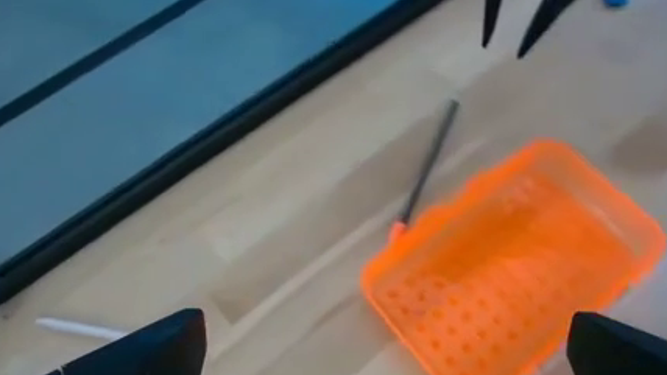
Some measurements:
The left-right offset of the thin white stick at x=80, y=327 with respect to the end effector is 22.2 cm to the left.
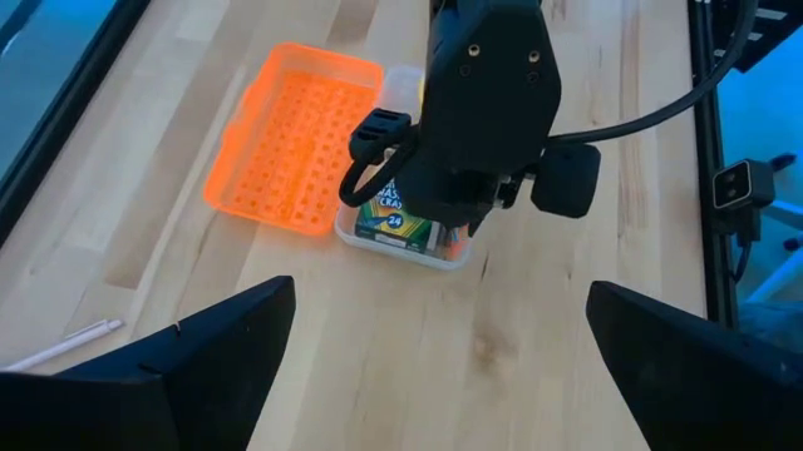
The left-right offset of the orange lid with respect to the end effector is 14.0 cm to the left.
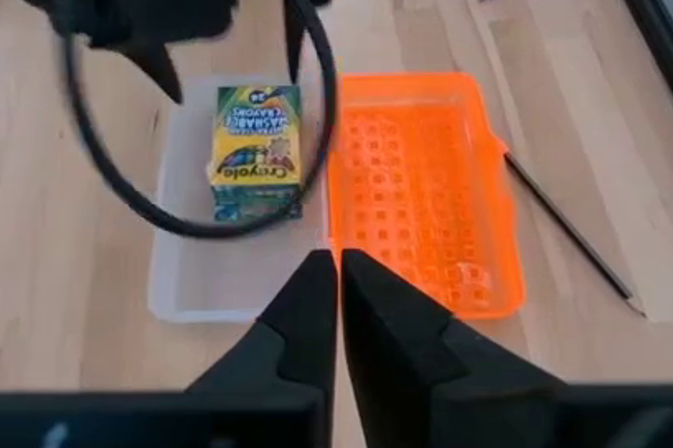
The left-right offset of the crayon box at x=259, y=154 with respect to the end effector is 3.3 cm to the left.
